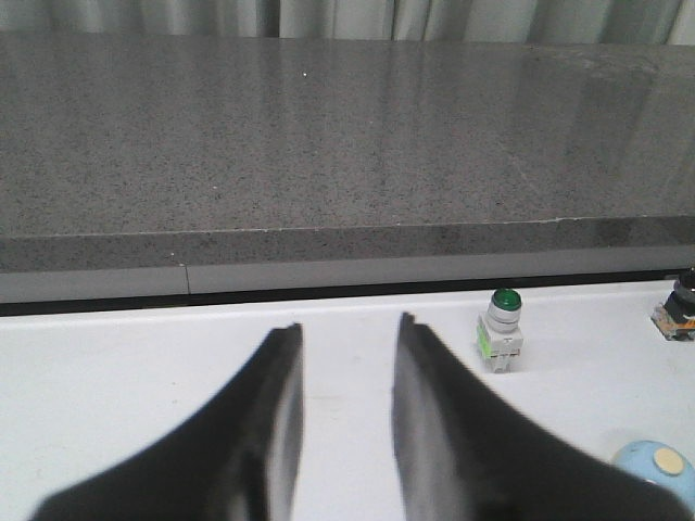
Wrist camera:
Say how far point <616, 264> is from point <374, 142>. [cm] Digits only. 31.4
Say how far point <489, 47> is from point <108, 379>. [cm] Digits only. 89.0
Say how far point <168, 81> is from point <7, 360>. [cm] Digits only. 46.5
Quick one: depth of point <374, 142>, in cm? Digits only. 66.8
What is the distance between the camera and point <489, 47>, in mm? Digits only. 1035
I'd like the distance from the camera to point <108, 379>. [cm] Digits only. 47.2
